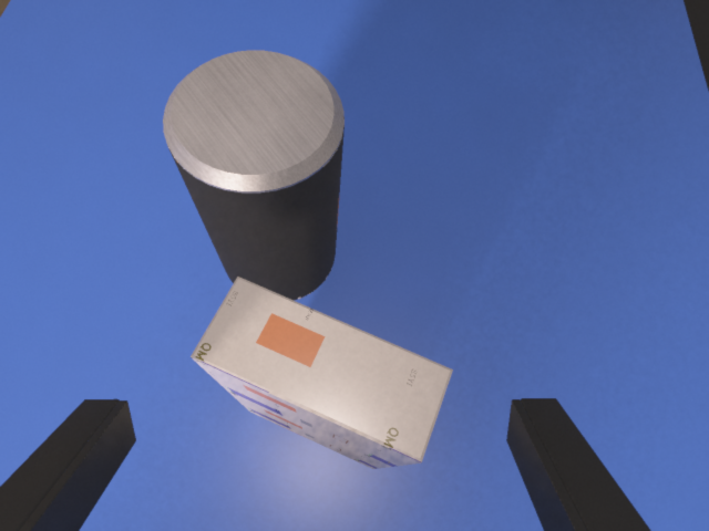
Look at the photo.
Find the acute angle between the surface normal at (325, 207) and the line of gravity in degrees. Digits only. 90
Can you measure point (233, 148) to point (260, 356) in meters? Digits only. 0.075
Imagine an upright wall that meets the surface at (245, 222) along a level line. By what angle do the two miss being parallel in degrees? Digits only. 0
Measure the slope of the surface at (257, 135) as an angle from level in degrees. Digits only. 0
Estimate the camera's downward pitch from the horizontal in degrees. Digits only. 66
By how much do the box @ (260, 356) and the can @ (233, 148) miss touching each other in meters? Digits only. 0.034
